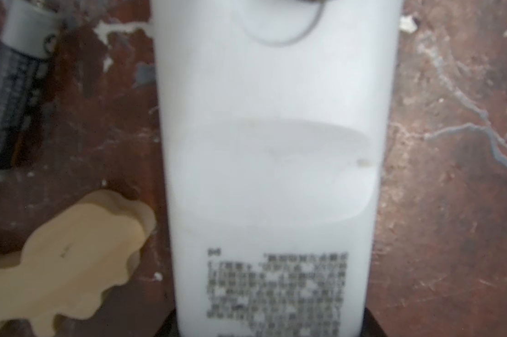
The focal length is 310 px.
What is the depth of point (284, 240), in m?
0.068
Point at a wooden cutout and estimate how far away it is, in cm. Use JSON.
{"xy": [77, 258], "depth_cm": 8.0}
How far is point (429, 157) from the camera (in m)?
0.083
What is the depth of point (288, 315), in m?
0.074
